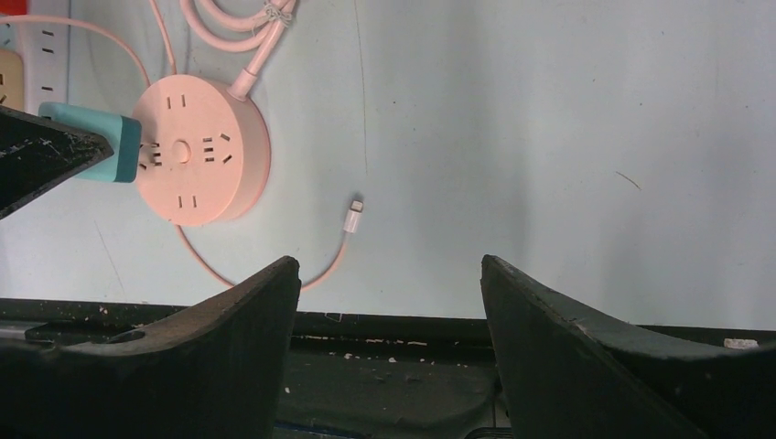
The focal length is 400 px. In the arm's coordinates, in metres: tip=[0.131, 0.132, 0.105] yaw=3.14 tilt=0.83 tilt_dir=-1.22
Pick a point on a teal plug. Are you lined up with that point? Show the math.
Teal plug: at (112, 125)
Going straight down, the gripper lands at: (447, 231)
Gap right in the picture ≈ -0.184 m
Gap up in the picture ≈ 0.065 m
Picture right, in the arm's axes = (cos(yaw), sin(yaw)) = (cos(3.14), sin(3.14)) = (-1.000, 0.002)
Picture up, in the arm's axes = (-sin(yaw), cos(yaw)) = (-0.002, -1.000)
Move = gap right × picture right + gap up × picture up = -0.184 × (-1.000, 0.002) + 0.065 × (-0.002, -1.000) = (0.184, -0.065) m
New position = tip + move = (0.131, 0.132) + (0.184, -0.065) = (0.315, 0.067) m
Length of the move = √(0.184² + (-0.065)²) = 0.195 m
Lined up (within 0.02 m)? 0.195 ≥ 0.02, so no
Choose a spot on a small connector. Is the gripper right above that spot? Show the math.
Small connector: at (357, 206)
Going straight down, the gripper lands at: (447, 231)
Gap right in the picture ≈ -0.058 m
Gap up in the picture ≈ 0.015 m
Picture right, in the arm's axes = (cos(yaw), sin(yaw)) = (cos(3.14), sin(3.14)) = (-1.000, 0.002)
Picture up, in the arm's axes = (-sin(yaw), cos(yaw)) = (-0.002, -1.000)
Move = gap right × picture right + gap up × picture up = -0.058 × (-1.000, 0.002) + 0.015 × (-0.002, -1.000) = (0.058, -0.015) m
New position = tip + move = (0.131, 0.132) + (0.058, -0.015) = (0.189, 0.117) m
Length of the move = √(0.058² + (-0.015)²) = 0.060 m
Lined up (within 0.02 m)? 0.060 ≥ 0.02, so no
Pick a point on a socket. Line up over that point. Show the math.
Socket: at (203, 166)
Going straight down, the gripper lands at: (447, 231)
Gap right in the picture ≈ -0.153 m
Gap up in the picture ≈ 0.041 m
Picture right, in the arm's axes = (cos(yaw), sin(yaw)) = (cos(3.14), sin(3.14)) = (-1.000, 0.002)
Picture up, in the arm's axes = (-sin(yaw), cos(yaw)) = (-0.002, -1.000)
Move = gap right × picture right + gap up × picture up = -0.153 × (-1.000, 0.002) + 0.041 × (-0.002, -1.000) = (0.153, -0.041) m
New position = tip + move = (0.131, 0.132) + (0.153, -0.041) = (0.284, 0.091) m
Length of the move = √(0.153² + (-0.041)²) = 0.158 m
Already lined up (within 0.02 m)? 0.158 ≥ 0.02, so no
